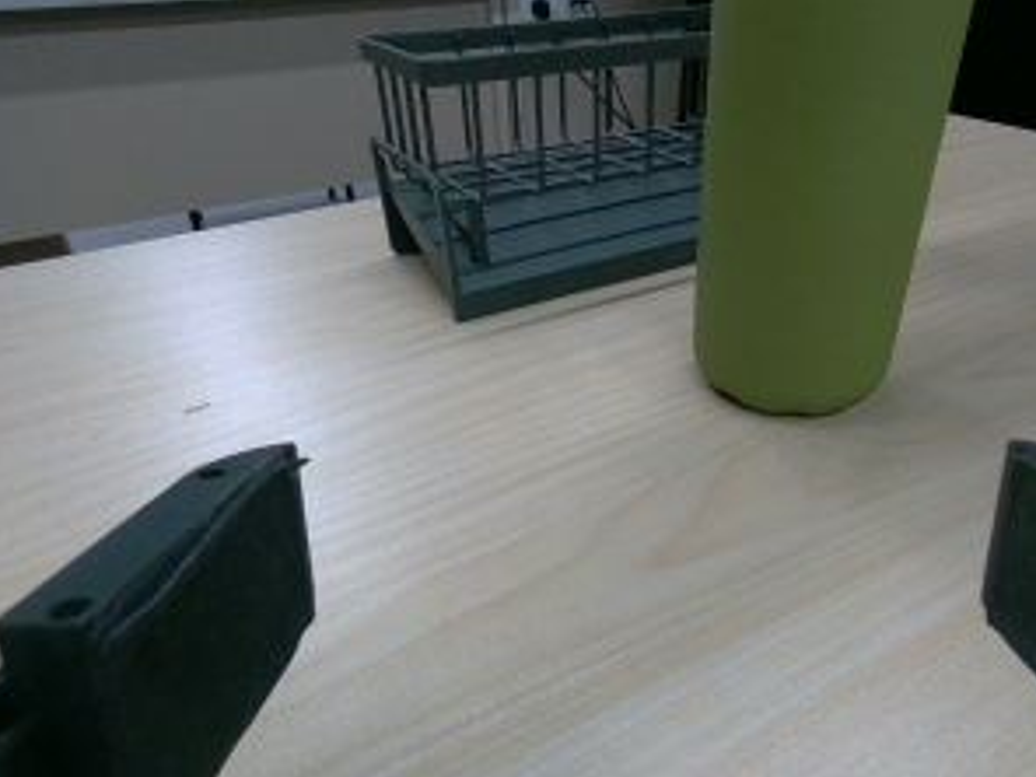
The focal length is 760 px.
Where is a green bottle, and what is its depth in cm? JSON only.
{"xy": [831, 64], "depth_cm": 19.5}
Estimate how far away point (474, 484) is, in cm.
23.2
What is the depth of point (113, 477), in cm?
23.8
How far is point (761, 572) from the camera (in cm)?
19.9
